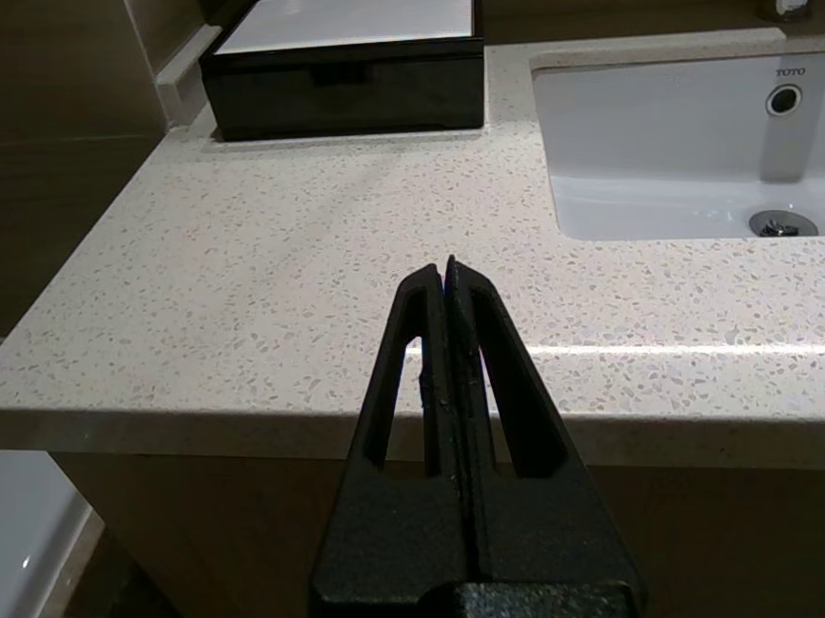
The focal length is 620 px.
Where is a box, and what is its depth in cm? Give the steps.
Pixel: (345, 86)
Endpoints: (202, 56), (483, 43)
Apparent size = √((483 - 202)² + (56 - 43)²) = 281 px
True size ≈ 20.8 cm
Depth = focal length · true size / apparent size = 620 · 20.8 / 281 = 45.9 cm
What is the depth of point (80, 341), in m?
0.343
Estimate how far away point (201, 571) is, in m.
0.464
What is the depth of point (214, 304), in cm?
35.5
